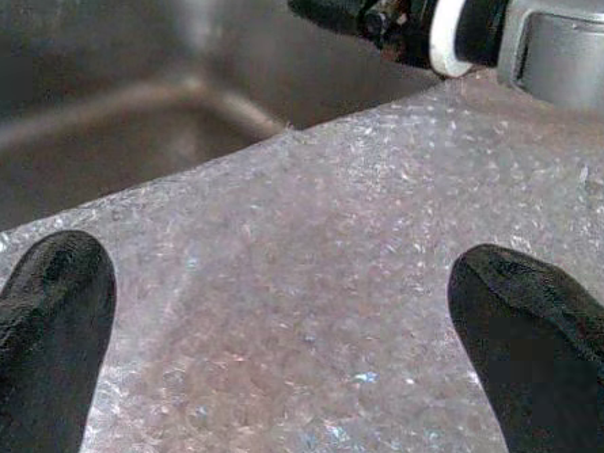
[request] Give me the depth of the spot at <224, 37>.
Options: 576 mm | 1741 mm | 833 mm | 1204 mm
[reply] 576 mm
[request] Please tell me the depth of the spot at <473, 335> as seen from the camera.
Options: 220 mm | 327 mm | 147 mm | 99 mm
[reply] 99 mm
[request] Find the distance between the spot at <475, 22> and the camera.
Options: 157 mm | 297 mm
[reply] 297 mm
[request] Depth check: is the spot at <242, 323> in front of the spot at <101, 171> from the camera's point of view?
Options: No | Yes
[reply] Yes
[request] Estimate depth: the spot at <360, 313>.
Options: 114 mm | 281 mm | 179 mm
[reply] 179 mm
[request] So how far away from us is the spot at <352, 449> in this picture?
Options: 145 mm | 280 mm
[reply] 145 mm
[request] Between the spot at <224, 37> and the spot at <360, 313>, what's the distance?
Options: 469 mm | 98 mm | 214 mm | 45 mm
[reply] 469 mm
